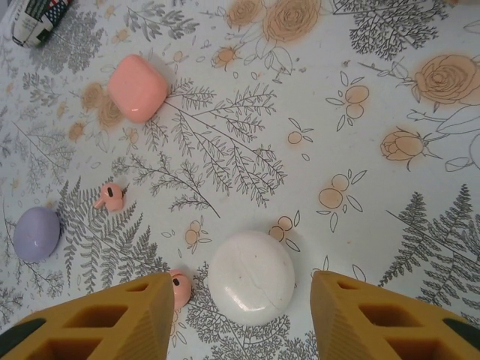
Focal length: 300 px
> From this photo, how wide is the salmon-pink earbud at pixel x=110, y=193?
About 0.7 inches, judging by the image.
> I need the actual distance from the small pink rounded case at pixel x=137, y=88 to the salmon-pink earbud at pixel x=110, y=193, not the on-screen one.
Just about 3.3 inches.
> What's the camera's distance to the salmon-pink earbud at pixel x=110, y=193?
Maybe 9.1 inches.
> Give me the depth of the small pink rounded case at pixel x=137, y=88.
That's 9.1 inches.
